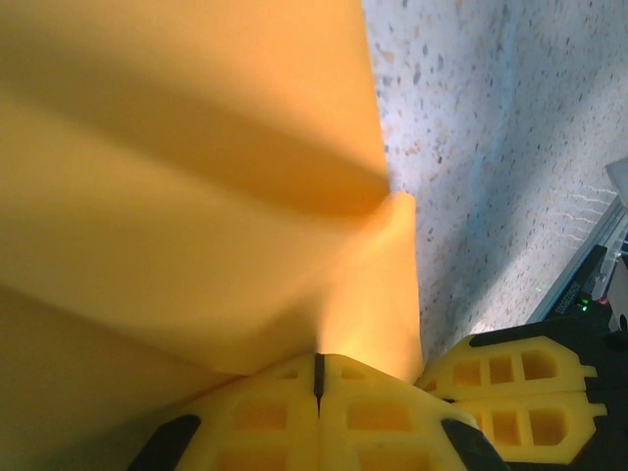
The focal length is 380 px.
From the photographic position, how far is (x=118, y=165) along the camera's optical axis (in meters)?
0.049

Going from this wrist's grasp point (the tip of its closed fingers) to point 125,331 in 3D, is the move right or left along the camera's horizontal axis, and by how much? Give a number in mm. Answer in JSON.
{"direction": "left", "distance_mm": 30}

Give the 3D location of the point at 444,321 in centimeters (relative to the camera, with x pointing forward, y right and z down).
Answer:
(15.1, 5.2, 3.4)

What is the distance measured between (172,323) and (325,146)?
42 millimetres

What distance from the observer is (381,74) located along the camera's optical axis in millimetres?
78

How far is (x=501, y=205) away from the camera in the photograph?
6.03 inches

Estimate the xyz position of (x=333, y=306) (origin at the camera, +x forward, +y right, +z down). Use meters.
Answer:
(0.092, 0.005, 0.017)

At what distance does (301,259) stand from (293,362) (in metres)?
0.023

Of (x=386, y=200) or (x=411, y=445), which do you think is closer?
(x=411, y=445)

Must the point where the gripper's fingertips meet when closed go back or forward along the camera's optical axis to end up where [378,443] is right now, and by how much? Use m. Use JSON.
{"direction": "back", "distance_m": 0.037}

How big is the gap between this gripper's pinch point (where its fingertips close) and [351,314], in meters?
0.017

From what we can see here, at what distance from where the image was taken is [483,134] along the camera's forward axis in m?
0.120

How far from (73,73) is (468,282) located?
14.9 cm

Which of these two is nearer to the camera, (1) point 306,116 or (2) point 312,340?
(1) point 306,116

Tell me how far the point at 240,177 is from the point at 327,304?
1.59 inches

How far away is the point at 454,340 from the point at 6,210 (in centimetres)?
16.5

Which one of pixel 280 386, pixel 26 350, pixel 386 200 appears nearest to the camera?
pixel 26 350

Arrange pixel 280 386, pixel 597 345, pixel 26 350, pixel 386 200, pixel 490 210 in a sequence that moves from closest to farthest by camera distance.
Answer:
pixel 26 350 → pixel 280 386 → pixel 386 200 → pixel 597 345 → pixel 490 210

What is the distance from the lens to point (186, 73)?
0.167ft

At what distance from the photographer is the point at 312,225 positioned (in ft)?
0.256

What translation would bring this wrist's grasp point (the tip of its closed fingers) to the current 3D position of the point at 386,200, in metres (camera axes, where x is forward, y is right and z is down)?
(0.001, 0.016, -0.043)

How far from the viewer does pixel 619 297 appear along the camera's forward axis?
136 mm

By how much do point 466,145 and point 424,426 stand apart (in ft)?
0.275

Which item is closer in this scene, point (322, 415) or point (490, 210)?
point (322, 415)

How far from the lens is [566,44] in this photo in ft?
0.479

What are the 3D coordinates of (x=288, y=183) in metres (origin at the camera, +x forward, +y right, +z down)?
(0.070, -0.005, -0.009)

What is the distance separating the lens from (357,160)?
0.268 feet
